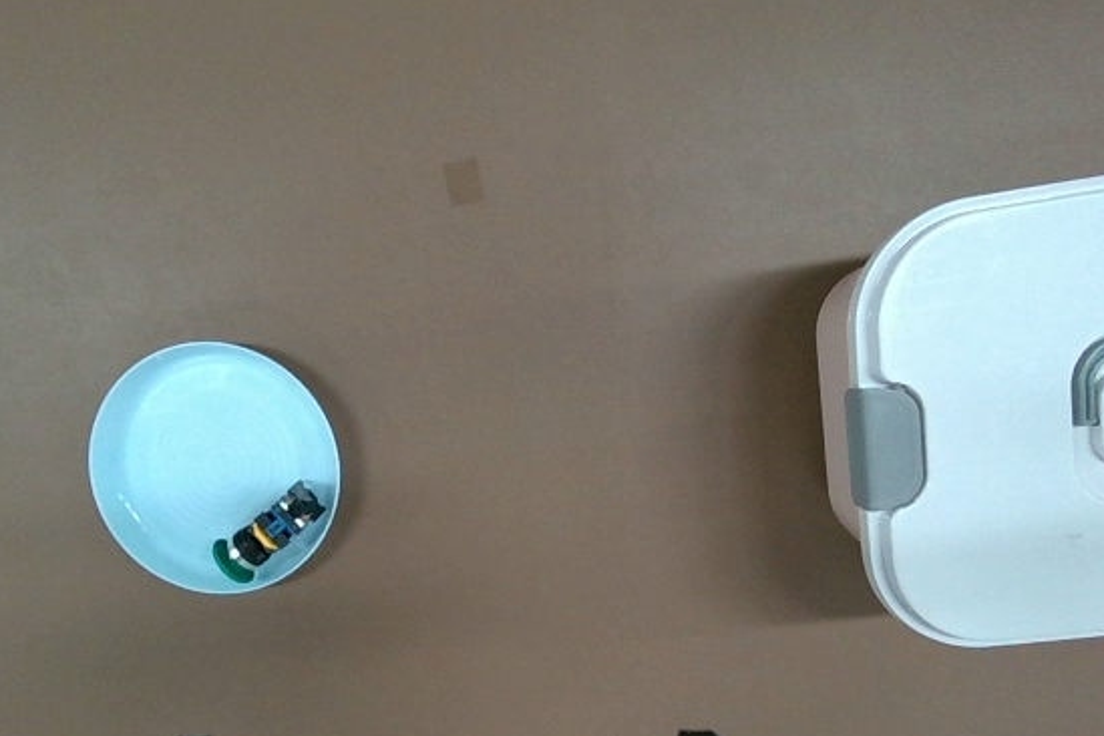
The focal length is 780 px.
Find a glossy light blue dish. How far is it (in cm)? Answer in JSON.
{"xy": [206, 433], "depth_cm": 57.1}
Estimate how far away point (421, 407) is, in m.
0.562
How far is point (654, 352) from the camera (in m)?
0.548
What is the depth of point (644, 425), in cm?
55.6
